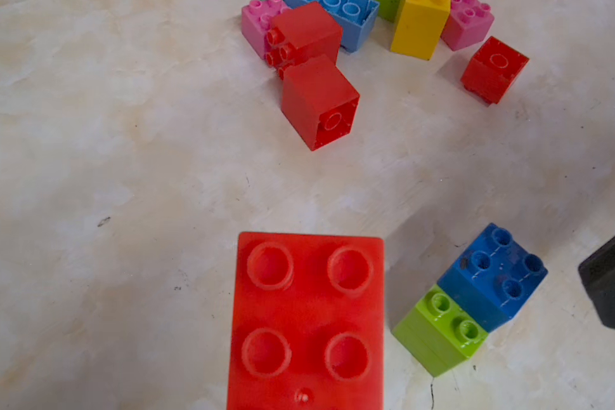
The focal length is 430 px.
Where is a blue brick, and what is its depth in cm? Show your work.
Pixel: (494, 277)
Endpoints: (464, 310), (522, 248)
Size in pixels = √((522 − 464)² + (310 − 248)²) = 85 px
Physical size ≈ 3.6 cm
Distance = focal length × physical size / size in pixels = 430 × 3.6 / 85 = 18.2 cm
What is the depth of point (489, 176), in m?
0.283
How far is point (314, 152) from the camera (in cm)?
27.9
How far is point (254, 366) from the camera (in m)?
0.082
